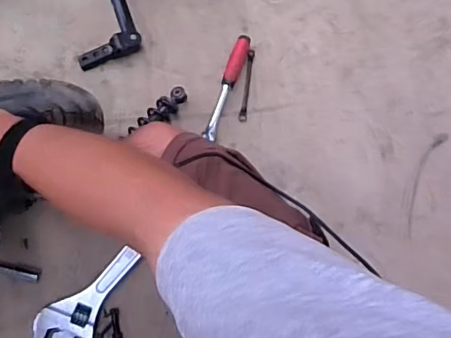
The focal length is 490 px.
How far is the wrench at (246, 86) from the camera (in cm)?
92.0
